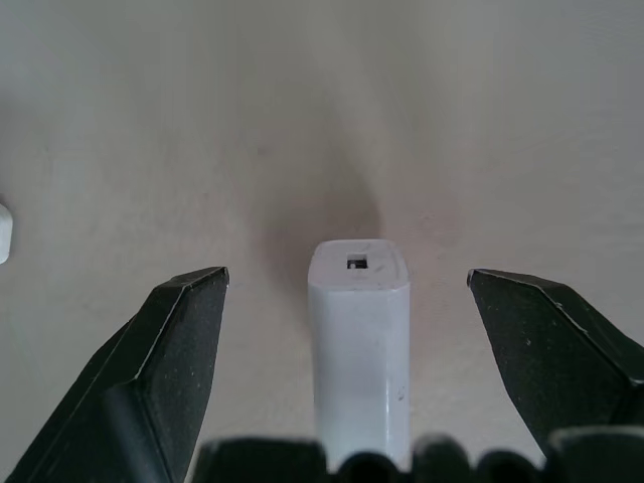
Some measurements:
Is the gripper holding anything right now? No, its jaws are open.
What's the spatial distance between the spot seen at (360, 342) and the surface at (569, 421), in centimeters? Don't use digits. four centimetres
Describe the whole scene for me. A glossy white block-shaped object with a small dark square opening near its top sits between two black gripper jaws. The surface behind it is pale and plain, with a soft shadow beyond the object. Part of another white item shows at the left edge.
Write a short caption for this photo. White block between open black gripper jaws
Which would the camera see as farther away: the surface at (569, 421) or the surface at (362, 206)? the surface at (362, 206)
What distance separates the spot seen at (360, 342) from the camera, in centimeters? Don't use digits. nine centimetres
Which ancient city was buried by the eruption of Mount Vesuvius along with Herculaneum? Pompeii
